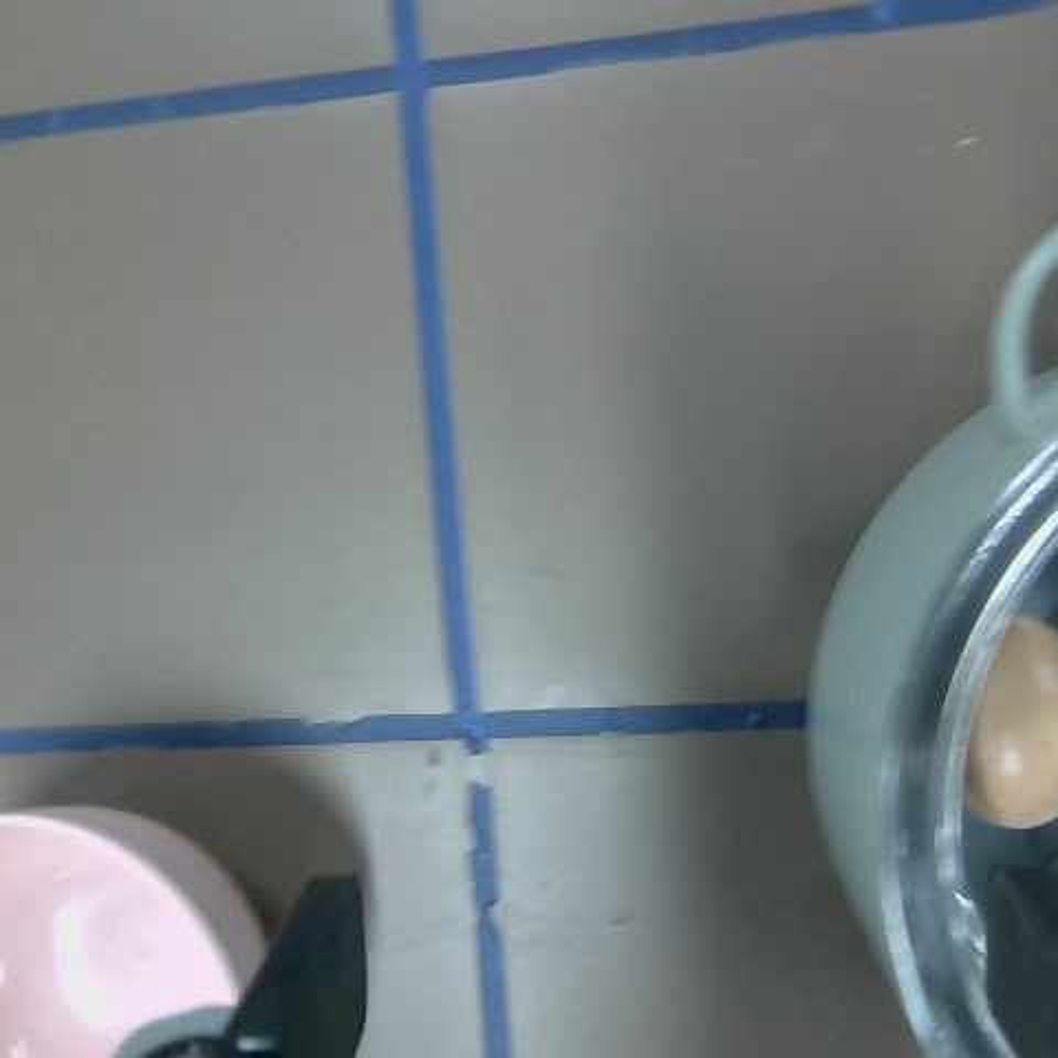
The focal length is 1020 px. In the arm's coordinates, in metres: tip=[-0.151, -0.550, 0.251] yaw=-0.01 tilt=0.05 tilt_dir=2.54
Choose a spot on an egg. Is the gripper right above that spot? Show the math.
Egg: pixel (1034, 739)
Where the gripper would land: (644, 625)
Offset right in the picture: about 0.112 m
Offset up in the picture: about -0.015 m
Picture right, in the arm's axes = (cos(yaw), sin(yaw)) = (cos(-0.01), sin(-0.01)) = (1.000, -0.010)
Picture up, in the arm's axes = (-sin(yaw), cos(yaw)) = (0.010, 1.000)
Move = offset right * picture right + offset up * picture up = 0.112 * (1.000, -0.010) + (-0.015) * (0.010, 1.000) = (0.112, -0.016) m
Target = tip + move = (-0.151, -0.550) + (0.112, -0.016) = (-0.039, -0.566) m
Length of the move = sqrt(0.112^2 + (-0.016)^2) = 0.113 m
Lined up (within 0.02 m)? 0.113 >= 0.02, so no
